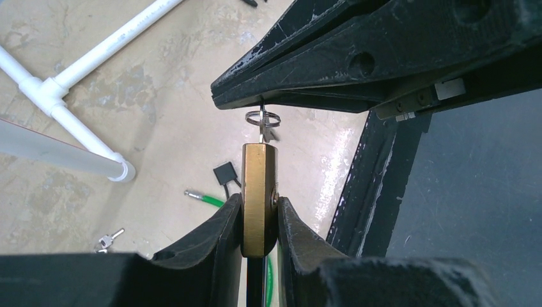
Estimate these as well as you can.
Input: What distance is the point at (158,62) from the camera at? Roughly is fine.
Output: Approximately 20 in
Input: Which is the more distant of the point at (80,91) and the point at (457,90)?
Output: The point at (80,91)
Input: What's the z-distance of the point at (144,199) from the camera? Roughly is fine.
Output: Approximately 18 in
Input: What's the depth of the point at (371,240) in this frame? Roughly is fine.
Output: Approximately 20 in
